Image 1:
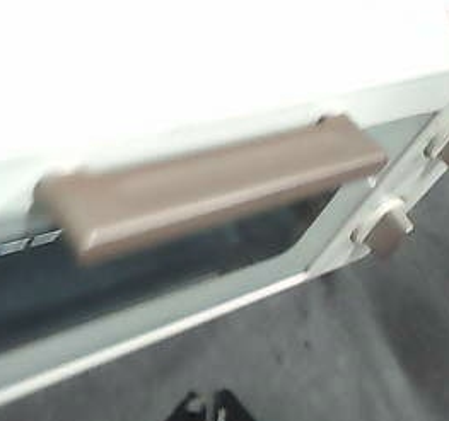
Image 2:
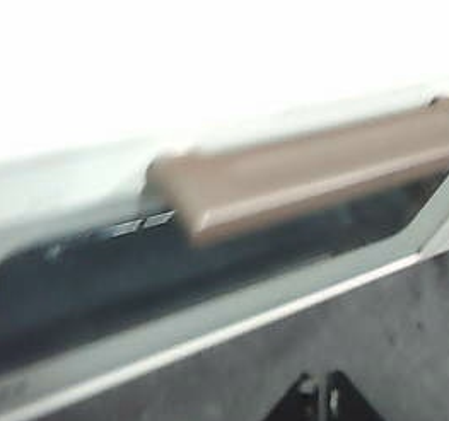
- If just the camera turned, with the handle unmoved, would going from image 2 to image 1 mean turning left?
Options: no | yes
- no
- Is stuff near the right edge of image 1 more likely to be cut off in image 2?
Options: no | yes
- yes
